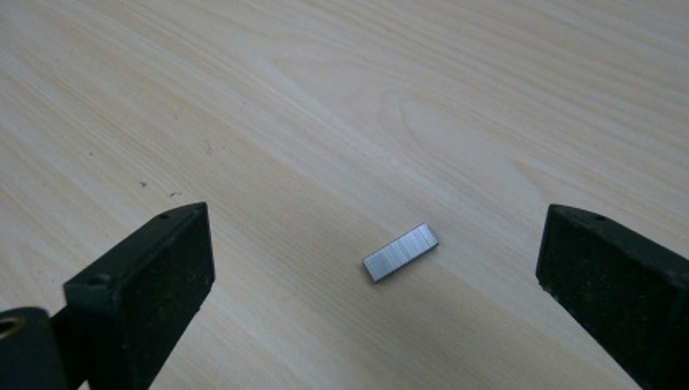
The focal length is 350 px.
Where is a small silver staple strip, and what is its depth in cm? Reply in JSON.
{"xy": [416, 241], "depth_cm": 17.1}
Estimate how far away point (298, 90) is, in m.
0.22
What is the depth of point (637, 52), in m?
0.20
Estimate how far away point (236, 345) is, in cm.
16.9
